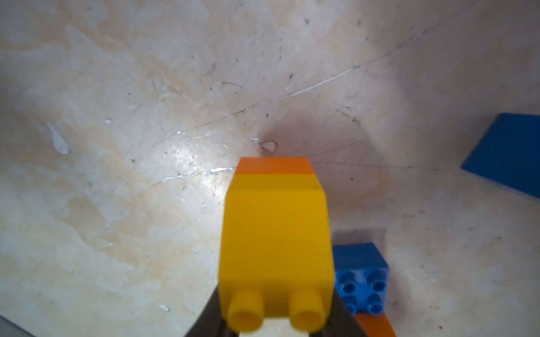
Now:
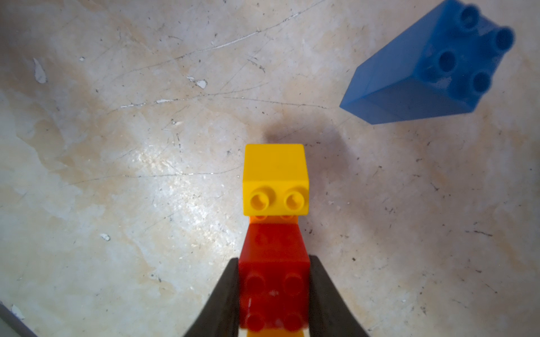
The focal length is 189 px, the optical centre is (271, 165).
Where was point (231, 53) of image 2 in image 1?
[313, 102]
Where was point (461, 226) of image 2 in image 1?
out of view
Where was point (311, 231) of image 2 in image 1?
[395, 302]
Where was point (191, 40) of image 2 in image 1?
[255, 86]
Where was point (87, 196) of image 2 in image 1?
[139, 272]
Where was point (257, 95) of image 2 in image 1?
[345, 158]
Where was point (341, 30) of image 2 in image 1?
[488, 56]
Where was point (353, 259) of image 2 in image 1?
[441, 327]
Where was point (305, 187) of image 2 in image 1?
moved
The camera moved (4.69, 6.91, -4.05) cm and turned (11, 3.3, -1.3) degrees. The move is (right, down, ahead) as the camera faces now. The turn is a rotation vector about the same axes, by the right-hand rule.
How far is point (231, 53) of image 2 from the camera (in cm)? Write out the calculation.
Same point in image 1: (313, 102)
Lens distortion: small, but non-square pixels can throw off triangulation
Estimated depth: about 14.4 cm
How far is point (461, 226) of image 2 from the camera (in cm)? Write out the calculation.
Same point in image 1: out of view, so can't triangulate
Estimated depth: about 16.9 cm
